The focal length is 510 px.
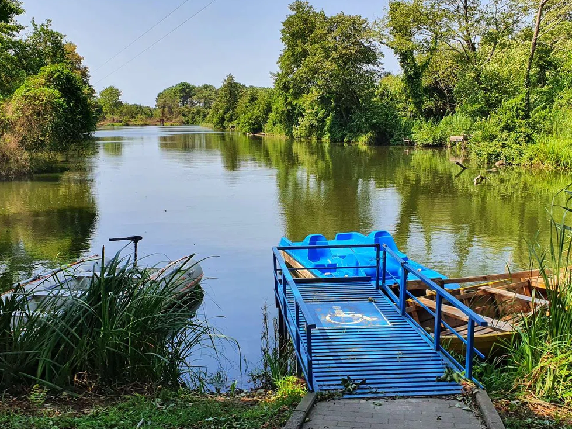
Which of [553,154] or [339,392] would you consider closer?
[339,392]

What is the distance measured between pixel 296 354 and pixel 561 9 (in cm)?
2993

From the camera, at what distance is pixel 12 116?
2268 cm

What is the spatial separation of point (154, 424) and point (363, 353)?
2.20m

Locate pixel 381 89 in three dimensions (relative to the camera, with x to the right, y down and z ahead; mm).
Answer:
(8736, -11364, 46175)

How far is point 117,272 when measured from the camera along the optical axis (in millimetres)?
5795

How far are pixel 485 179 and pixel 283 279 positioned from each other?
1826 centimetres

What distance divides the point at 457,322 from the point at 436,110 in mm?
38324

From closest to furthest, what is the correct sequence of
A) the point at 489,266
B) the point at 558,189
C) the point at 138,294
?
the point at 138,294 < the point at 489,266 < the point at 558,189

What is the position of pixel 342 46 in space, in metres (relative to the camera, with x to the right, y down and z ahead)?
(4.91, -14.68, 44.33)

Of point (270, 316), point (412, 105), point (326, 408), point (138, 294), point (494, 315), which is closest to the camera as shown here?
point (326, 408)

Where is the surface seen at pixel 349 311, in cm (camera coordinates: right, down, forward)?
(78, 118, 622)

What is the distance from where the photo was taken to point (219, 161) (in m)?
34.2

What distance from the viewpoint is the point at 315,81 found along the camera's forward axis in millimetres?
48844

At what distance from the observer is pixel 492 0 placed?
3339 centimetres

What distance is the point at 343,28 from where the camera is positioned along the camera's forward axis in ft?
144

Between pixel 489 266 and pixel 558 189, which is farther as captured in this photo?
pixel 558 189

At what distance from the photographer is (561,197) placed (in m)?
17.3

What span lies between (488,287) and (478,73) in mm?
25985

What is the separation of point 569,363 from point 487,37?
32.7 meters

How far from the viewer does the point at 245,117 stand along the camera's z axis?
76.2m

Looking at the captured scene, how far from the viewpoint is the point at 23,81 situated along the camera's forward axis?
85.7ft

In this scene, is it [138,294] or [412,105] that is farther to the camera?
[412,105]
